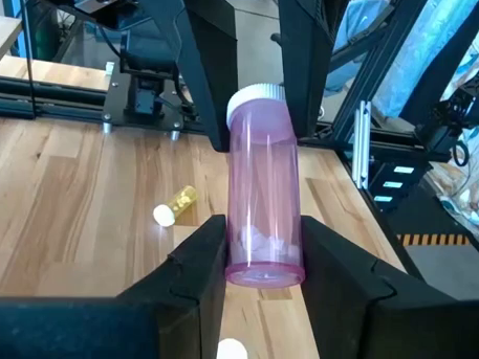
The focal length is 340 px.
0.04 m of clearance, enough for the pink bottle? Return JSON. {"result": true}
How long is the pink bottle please in m? Return JSON. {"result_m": 0.064}
